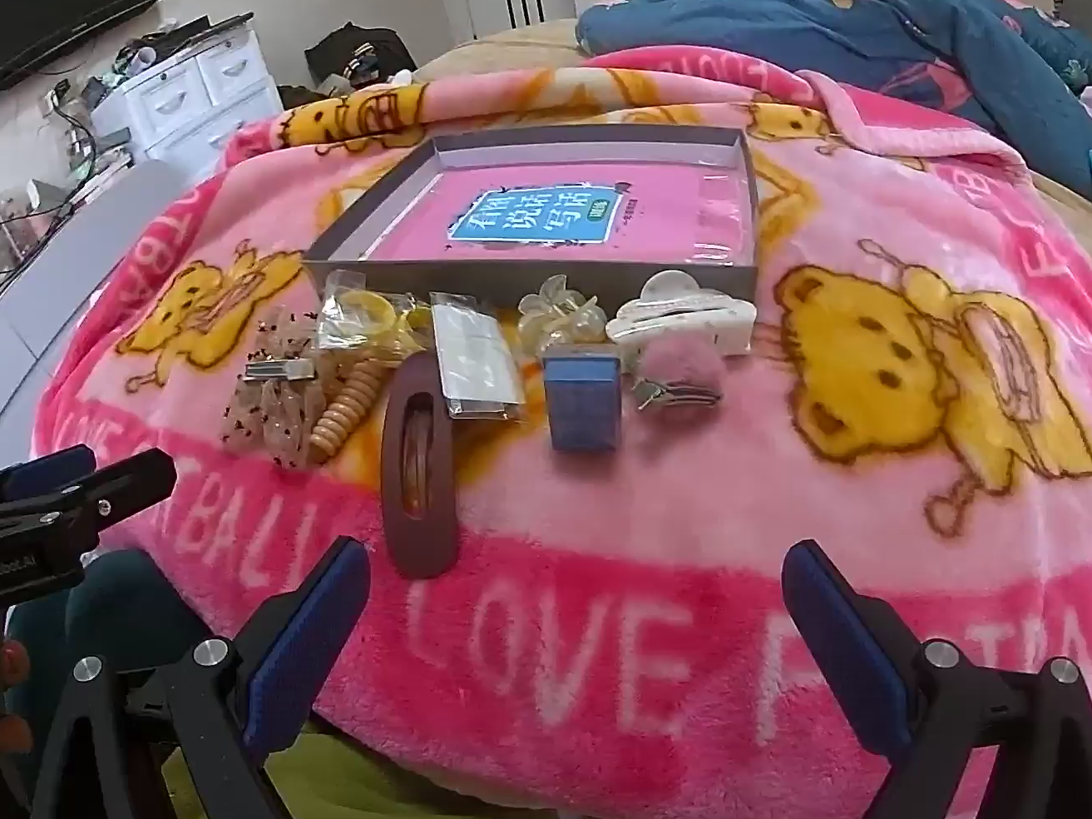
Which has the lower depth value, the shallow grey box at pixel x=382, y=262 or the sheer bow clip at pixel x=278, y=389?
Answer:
The closer one is the sheer bow clip.
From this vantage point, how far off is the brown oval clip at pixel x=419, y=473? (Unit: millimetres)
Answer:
Depth: 217 mm.
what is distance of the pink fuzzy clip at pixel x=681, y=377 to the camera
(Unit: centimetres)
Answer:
21.6 cm.
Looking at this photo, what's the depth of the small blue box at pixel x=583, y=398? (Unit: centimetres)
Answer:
Looks like 20.8 cm.
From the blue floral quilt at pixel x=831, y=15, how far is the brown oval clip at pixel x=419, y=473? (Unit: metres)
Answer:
Straight line: 0.692 m.
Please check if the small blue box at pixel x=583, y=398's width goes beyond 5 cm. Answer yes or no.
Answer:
No.
